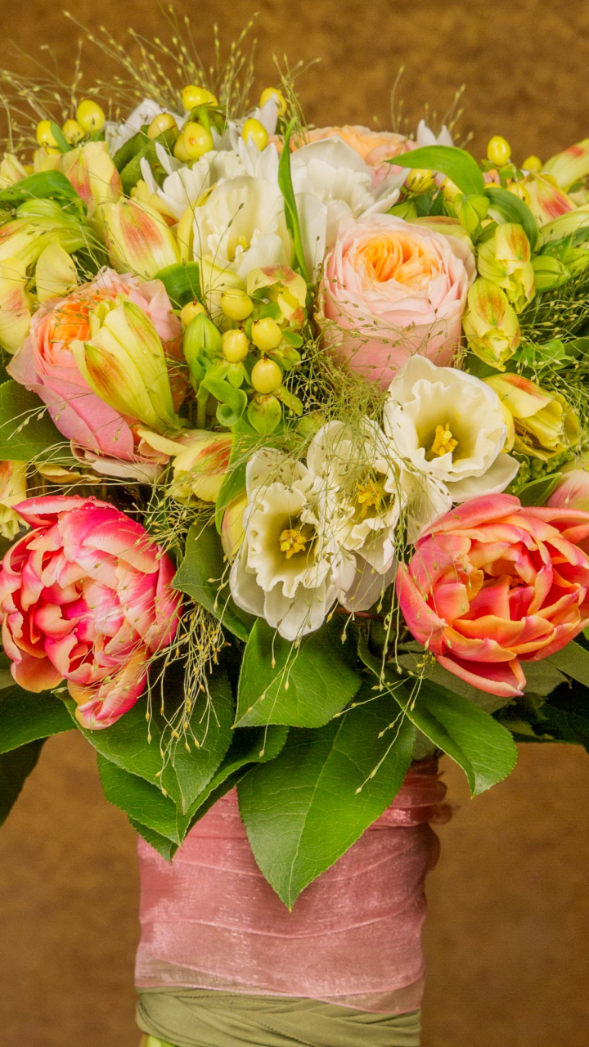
Length of the white daffodil at (288,549) (longest side)?
A. 2.7 centimeters B. 1.3 centimeters C. 5.6 centimeters D. 0.6 centimeters
Answer: C
the garden rose at (62,366) how wide
A. 10.6 centimeters B. 5.2 centimeters C. 2.5 centimeters
Answer: B
How much is the width of the peach rose at (394,294)?
A. 9.7 centimeters B. 4.9 centimeters
Answer: B
Teleop here, how wide is the white daffodil at (288,549) so I can set the jaws?
A. 3.4 centimeters B. 6.6 centimeters
Answer: A
